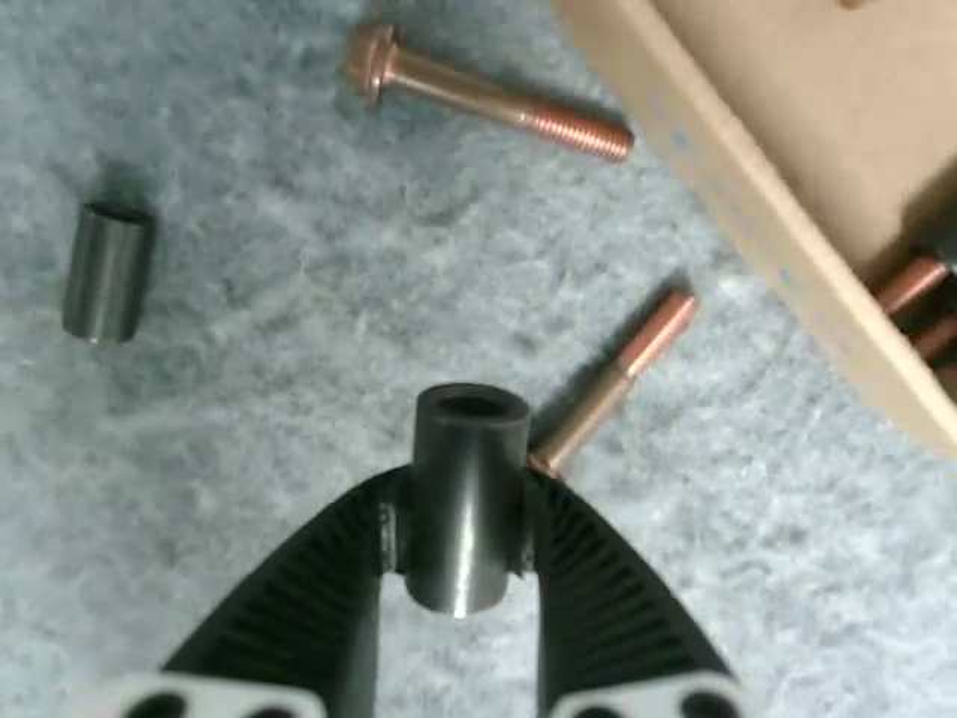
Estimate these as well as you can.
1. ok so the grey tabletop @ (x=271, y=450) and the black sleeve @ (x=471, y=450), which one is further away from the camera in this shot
Probably the grey tabletop.
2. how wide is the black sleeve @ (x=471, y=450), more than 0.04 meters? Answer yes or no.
no
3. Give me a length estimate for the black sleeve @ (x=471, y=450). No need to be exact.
Around 0.04 meters long.
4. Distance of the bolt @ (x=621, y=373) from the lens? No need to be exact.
Looks like 0.19 meters.
